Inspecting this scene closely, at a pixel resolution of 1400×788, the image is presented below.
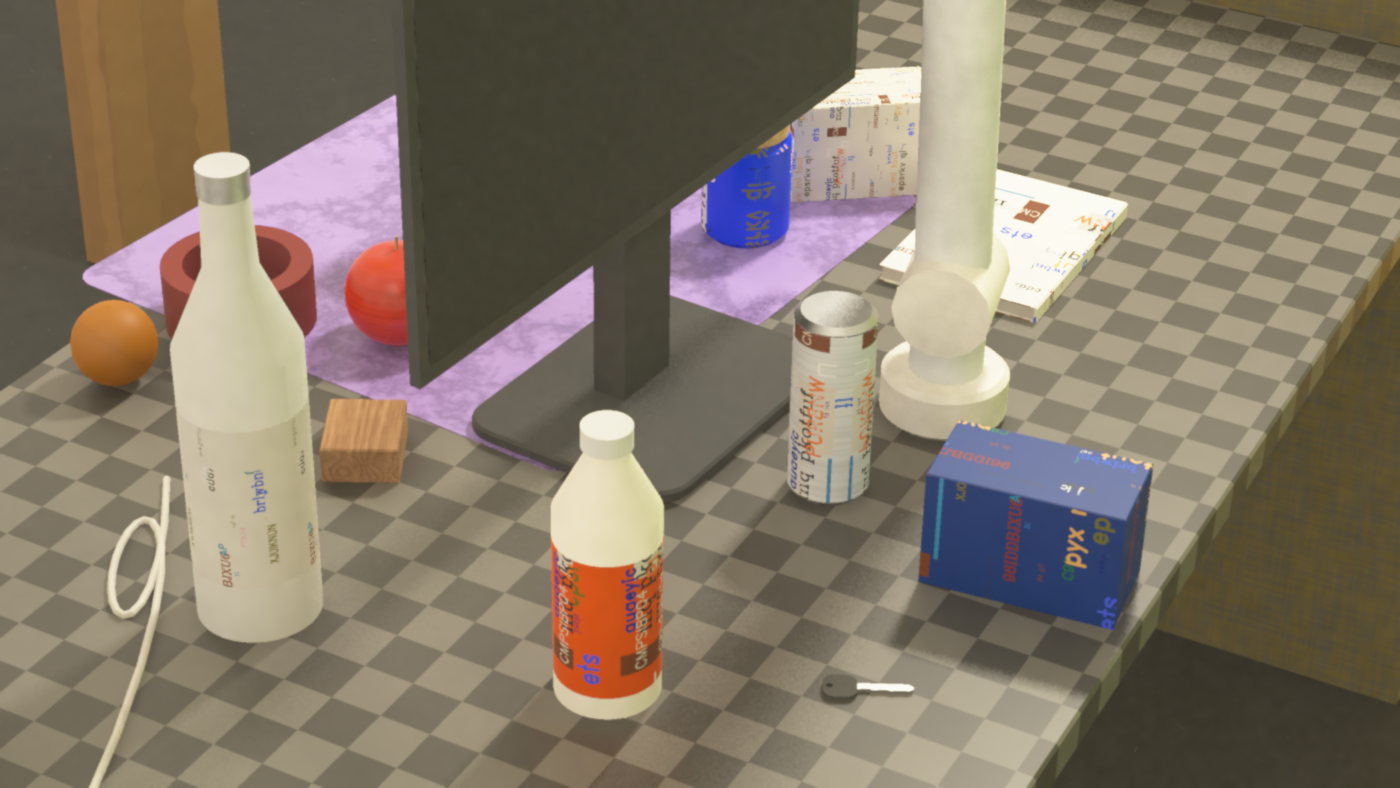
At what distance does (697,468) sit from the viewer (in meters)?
1.763

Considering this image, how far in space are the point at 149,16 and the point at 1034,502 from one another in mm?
1909

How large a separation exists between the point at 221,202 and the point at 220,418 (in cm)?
12.9

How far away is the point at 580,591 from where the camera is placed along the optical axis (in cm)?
151.8

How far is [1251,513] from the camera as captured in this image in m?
2.657

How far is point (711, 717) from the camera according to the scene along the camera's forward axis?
156.6 centimetres

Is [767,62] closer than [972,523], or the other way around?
[972,523]

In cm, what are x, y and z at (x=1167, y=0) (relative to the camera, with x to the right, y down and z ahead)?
(41.8, -35.2, 242.4)

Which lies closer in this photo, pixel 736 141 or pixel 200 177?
pixel 200 177

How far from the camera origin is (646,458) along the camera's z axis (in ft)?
5.814

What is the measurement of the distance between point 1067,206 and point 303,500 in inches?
28.83

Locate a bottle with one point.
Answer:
(244,428)

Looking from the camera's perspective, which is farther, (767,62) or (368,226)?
(368,226)

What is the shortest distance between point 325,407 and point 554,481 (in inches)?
7.10

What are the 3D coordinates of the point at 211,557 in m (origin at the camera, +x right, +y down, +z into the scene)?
(-0.287, 0.096, 1.592)

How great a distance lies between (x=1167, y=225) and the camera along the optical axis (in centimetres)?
207.2

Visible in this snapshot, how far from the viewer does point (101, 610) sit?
1643mm

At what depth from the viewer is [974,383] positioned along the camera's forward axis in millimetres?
1811
